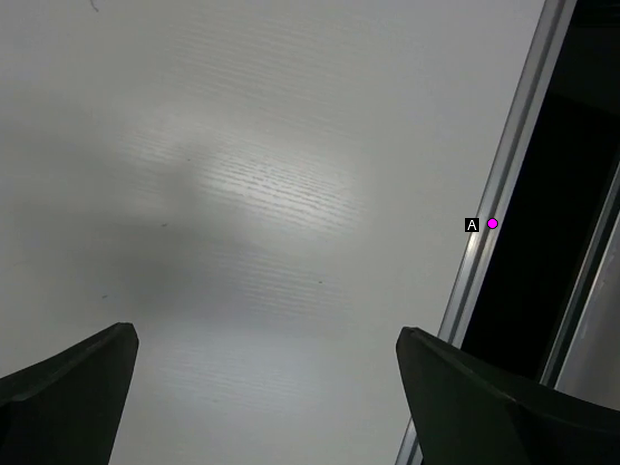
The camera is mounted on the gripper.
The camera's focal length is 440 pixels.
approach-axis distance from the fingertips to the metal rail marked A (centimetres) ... 18.3
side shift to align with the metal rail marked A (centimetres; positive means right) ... +18.7
